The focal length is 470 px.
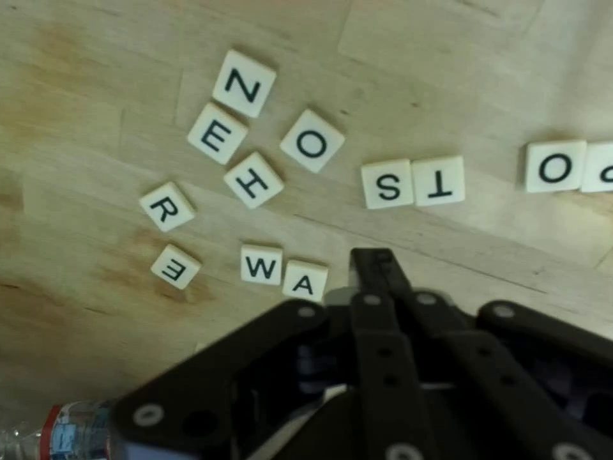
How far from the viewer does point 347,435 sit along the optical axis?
3.28 inches

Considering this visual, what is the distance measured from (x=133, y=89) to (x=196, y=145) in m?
0.031

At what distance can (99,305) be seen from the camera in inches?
9.59

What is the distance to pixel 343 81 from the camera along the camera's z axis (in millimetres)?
169

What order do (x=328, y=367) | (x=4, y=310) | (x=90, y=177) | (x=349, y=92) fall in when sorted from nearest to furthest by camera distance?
(x=328, y=367)
(x=349, y=92)
(x=90, y=177)
(x=4, y=310)

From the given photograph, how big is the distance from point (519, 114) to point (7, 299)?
0.263 meters

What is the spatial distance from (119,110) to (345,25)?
9.3 centimetres

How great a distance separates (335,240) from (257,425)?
112 millimetres

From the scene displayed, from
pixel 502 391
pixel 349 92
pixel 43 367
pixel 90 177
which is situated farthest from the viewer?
pixel 43 367

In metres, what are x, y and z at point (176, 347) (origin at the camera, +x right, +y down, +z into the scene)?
(-0.072, 0.065, 0.255)

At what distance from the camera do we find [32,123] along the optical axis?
0.191 metres

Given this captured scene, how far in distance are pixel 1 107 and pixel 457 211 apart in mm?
191

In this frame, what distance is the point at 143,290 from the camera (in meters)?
0.234

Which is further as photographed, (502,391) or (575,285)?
(575,285)

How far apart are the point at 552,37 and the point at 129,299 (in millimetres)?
214

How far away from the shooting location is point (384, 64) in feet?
0.538

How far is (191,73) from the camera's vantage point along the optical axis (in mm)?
173

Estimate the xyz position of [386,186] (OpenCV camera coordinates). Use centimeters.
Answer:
(3.1, -1.7, 18.6)

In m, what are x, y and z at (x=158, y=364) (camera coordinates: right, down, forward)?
(-0.085, 0.077, 0.265)

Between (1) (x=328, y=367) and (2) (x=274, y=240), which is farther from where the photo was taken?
(2) (x=274, y=240)

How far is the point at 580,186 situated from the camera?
0.176 m

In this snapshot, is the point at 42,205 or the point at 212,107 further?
the point at 42,205

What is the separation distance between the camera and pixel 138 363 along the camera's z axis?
266mm
